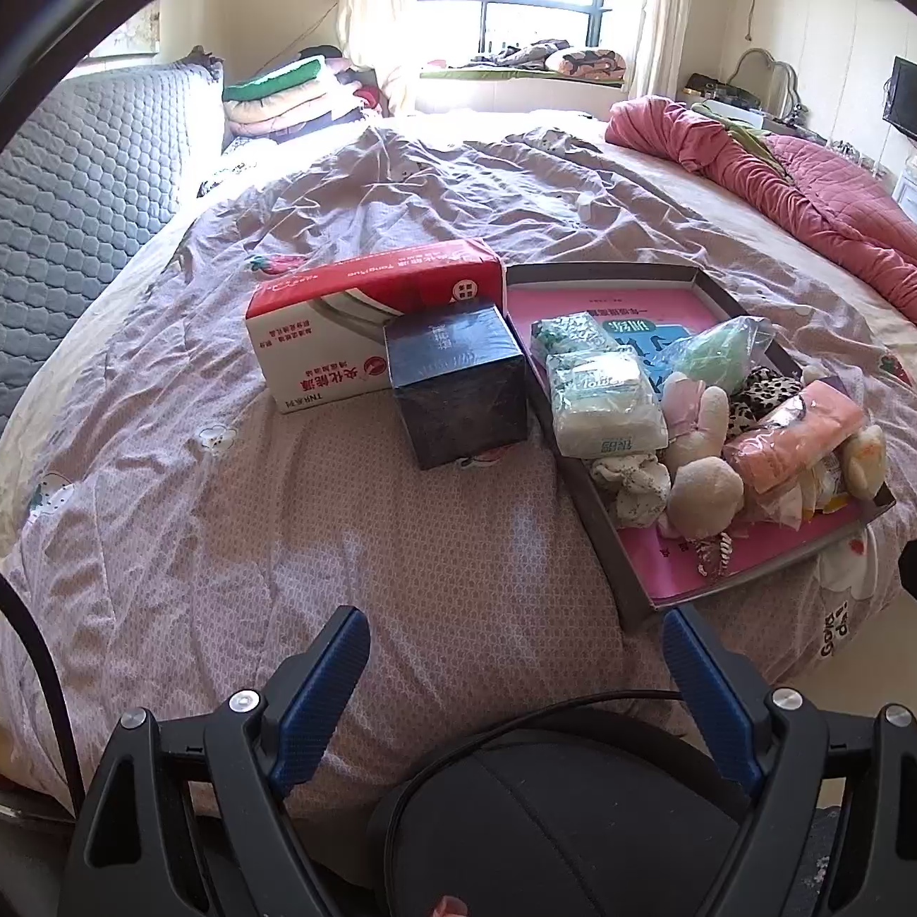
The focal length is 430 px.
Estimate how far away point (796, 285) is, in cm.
43.1
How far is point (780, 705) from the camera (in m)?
0.07
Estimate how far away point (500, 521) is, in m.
0.24
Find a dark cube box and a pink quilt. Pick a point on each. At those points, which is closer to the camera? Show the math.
Dark cube box: pixel (458, 367), depth ≈ 22.3 cm
Pink quilt: pixel (823, 208), depth ≈ 58.4 cm
Compare the depths: 22.3 < 58.4
Closer: dark cube box
